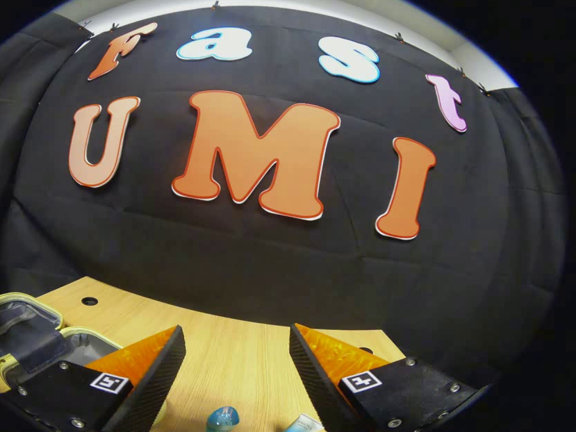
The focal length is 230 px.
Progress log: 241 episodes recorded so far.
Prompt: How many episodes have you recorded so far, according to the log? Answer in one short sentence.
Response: I have recorded 241 episodes so far.

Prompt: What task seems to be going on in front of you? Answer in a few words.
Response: Unclear, perhaps handling small tabletop items.

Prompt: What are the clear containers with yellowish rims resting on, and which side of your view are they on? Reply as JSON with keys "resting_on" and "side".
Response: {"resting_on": "wooden table", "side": "left"}

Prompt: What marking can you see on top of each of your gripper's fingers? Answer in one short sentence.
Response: Each has a square black-and-white tag on it.

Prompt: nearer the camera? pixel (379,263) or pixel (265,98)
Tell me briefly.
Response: Going with pixel (265,98).

